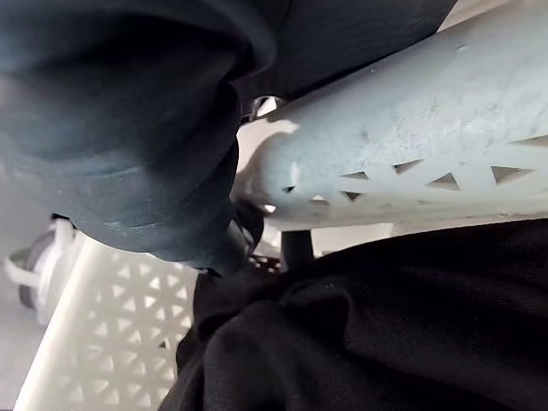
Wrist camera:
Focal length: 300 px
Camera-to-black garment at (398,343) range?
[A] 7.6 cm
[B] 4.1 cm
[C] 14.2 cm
A
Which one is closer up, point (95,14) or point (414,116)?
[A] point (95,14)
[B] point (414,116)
A
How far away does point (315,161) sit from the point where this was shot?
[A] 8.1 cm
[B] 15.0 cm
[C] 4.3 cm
A
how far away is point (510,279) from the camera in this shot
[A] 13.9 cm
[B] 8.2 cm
B
